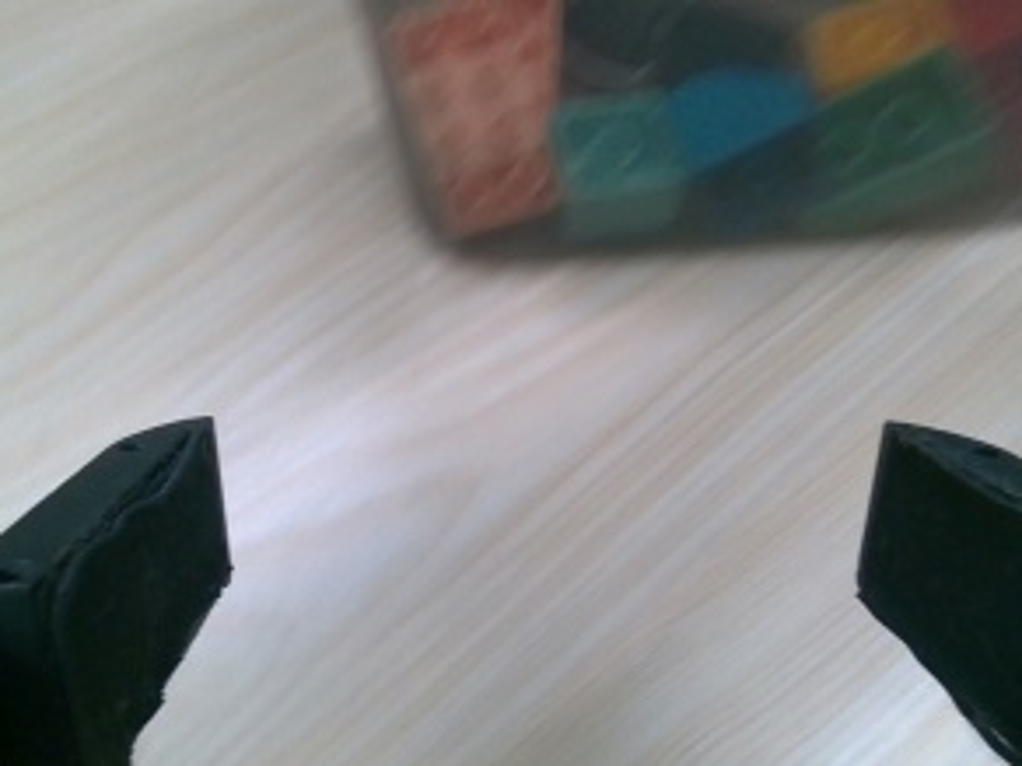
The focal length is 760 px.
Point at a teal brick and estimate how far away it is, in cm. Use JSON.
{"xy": [621, 176], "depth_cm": 20.5}
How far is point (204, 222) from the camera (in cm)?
23.9
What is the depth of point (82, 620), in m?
0.07
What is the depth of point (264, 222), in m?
0.24
